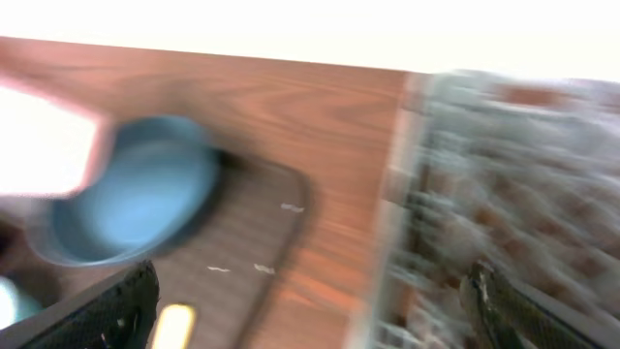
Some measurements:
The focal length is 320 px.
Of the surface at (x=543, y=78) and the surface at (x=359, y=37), the surface at (x=359, y=37) is lower.
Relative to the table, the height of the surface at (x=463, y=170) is 15 mm.
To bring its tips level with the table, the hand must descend 215 mm.
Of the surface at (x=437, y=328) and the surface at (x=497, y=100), the surface at (x=437, y=328) is lower.
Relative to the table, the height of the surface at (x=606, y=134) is 50 mm.
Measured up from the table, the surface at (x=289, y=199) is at 0 mm.
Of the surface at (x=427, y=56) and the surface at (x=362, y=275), the surface at (x=427, y=56) is higher.
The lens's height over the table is 311 mm.
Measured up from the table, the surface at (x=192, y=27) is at 49 mm.
